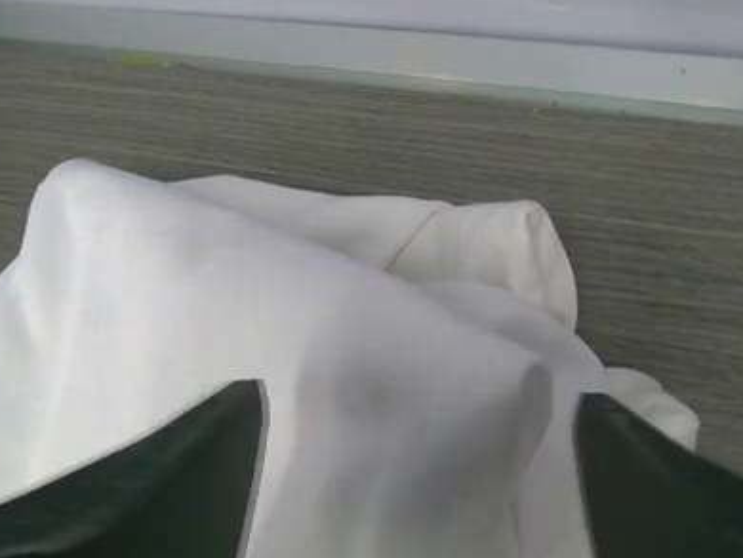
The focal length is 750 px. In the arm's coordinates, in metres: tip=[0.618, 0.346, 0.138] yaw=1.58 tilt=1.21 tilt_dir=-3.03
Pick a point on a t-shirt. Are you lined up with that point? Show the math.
T-shirt: pixel (313, 416)
Spot straight below the gripper: (458, 439)
Offset right in the image ~ -0.037 m
Offset up in the image ~ 0.006 m
Image right, in the arm's axes = (cos(yaw), sin(yaw)) = (cos(1.58), sin(1.58)) = (-0.009, 1.000)
Image up, in the arm's axes = (-sin(yaw), cos(yaw)) = (-1.000, -0.009)
Move = offset right * image right + offset up * image up = -0.037 * (-0.009, 1.000) + 0.006 * (-1.000, -0.009) = (-0.006, -0.037) m
Target = tip + move = (0.618, 0.346) + (-0.006, -0.037) = (0.612, 0.309) m
Distance to move = sqrt((-0.006)**2 + (-0.037)**2) = 0.037 m
Lined up (within 0.02 m)? 0.037 >= 0.02, so no
